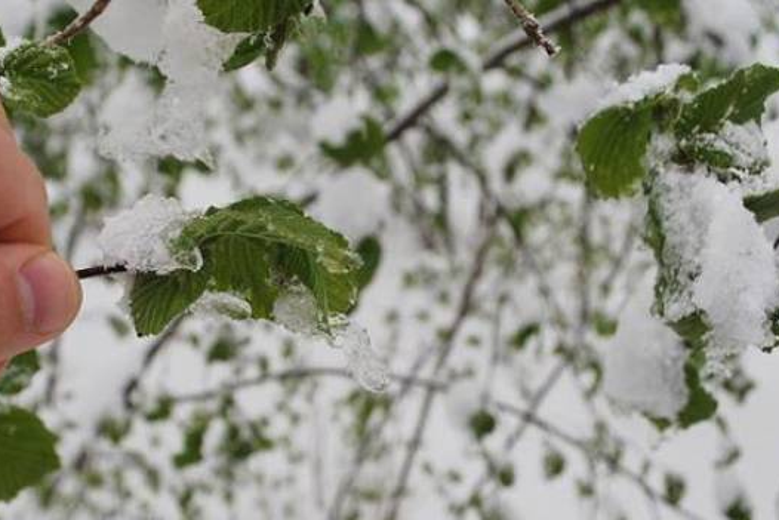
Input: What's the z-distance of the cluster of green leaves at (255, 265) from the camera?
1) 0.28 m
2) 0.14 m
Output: 1
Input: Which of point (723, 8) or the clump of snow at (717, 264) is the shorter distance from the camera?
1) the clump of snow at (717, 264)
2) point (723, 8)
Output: 1
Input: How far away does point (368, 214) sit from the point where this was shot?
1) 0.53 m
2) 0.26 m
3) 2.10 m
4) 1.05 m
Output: 1
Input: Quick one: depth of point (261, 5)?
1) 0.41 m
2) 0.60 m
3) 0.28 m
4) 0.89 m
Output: 3
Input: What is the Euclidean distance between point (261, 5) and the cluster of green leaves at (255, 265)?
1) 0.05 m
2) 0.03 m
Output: 1
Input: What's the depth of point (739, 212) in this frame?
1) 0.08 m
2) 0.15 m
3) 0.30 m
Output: 3
